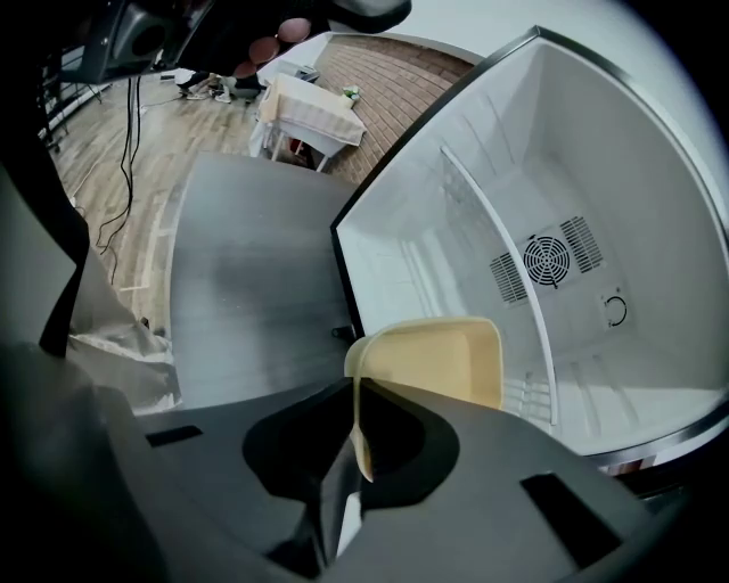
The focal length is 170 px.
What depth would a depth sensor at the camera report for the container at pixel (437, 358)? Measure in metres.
approximately 0.157 m
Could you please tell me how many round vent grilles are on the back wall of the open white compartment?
One
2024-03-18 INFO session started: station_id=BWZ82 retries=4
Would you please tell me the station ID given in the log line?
BWZ82
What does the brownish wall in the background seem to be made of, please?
It seems to be made of bricks.
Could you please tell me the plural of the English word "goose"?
Geese
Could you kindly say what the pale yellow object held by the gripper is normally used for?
It is normally used for holding or storing things, such as food.
